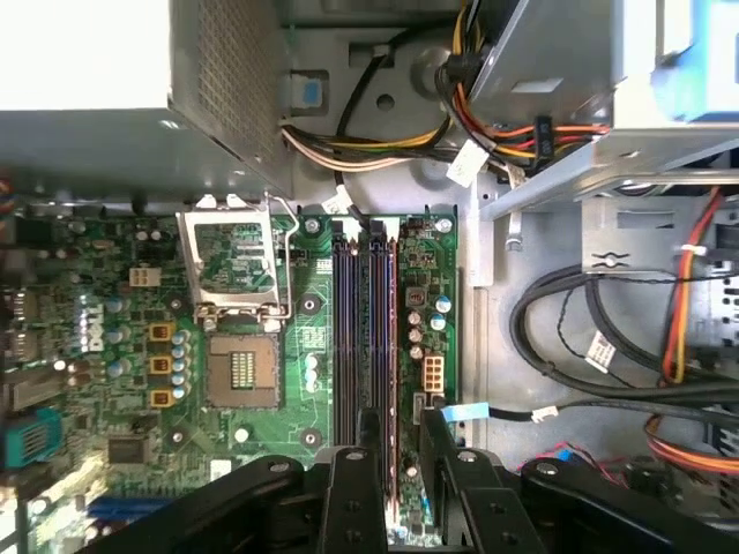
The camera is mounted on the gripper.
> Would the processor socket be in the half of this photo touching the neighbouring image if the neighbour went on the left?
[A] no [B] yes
[B]
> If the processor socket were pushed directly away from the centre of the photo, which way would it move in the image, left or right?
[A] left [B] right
[A]
